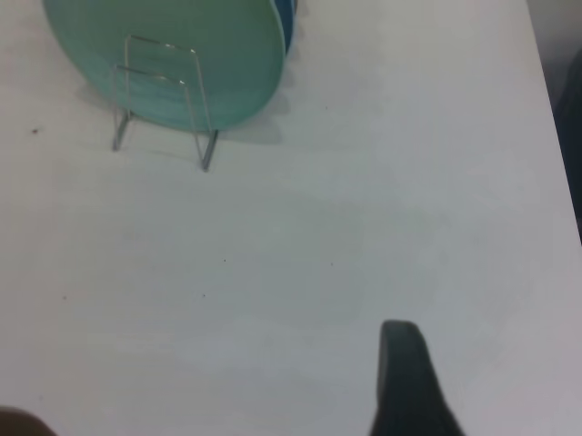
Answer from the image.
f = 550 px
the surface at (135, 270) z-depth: 18.0 inches.
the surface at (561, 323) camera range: 18.6 inches.
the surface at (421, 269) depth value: 19.1 inches.
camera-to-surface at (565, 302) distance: 19.0 inches.
